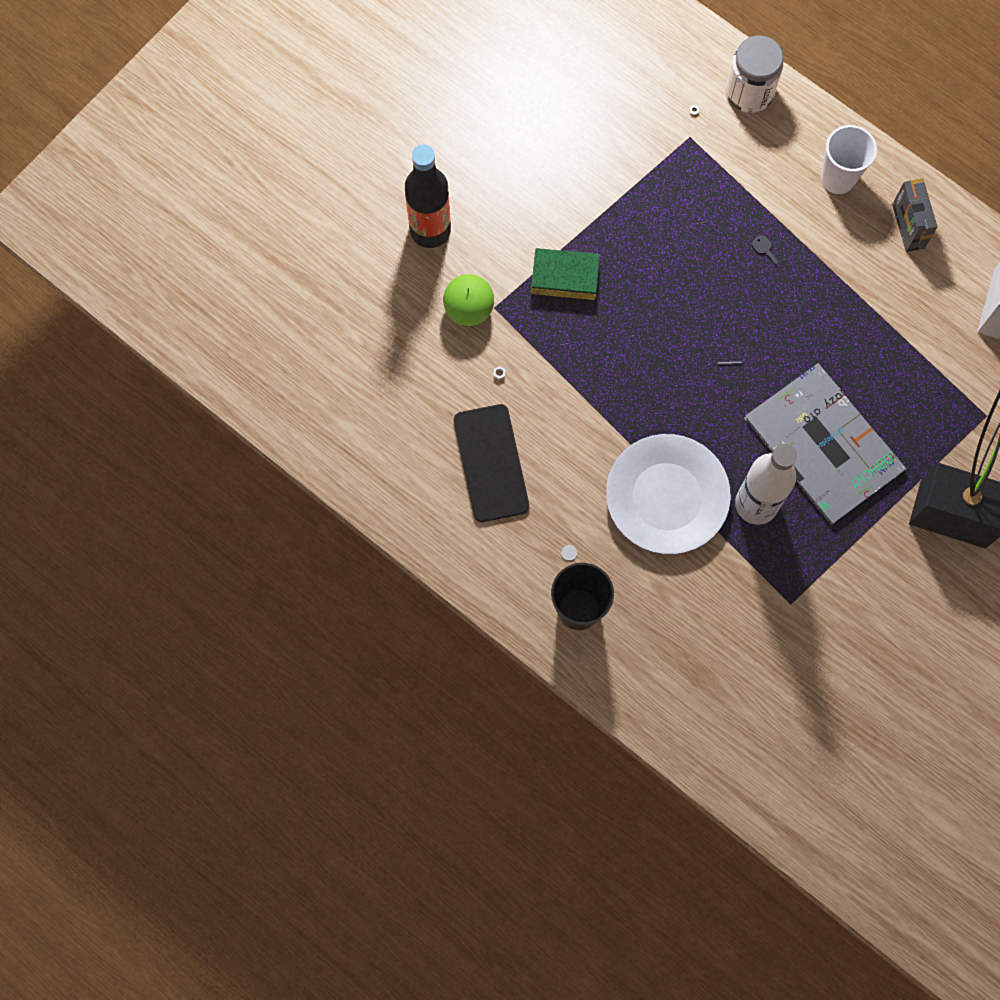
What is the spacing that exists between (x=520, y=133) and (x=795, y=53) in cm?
94.0

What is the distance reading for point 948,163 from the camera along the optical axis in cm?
307.1

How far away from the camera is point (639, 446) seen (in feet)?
7.46

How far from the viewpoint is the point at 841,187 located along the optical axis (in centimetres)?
236.7

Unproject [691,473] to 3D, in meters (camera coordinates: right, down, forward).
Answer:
(0.264, -0.037, 2.279)

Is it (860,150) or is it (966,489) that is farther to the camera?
(860,150)

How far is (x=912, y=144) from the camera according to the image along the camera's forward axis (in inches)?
121.32

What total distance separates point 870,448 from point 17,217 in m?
1.26

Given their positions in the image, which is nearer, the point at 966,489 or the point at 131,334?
the point at 966,489

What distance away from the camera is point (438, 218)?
7.496 feet

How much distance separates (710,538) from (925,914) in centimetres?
56.0

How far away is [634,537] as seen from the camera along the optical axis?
2.24 meters

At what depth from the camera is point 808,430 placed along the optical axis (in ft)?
7.50

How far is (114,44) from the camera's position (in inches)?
123.44

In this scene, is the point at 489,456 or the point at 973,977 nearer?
the point at 973,977

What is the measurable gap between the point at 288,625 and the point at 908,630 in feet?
3.62

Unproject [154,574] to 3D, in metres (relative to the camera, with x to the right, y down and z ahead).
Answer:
(-0.599, 0.129, 2.866)
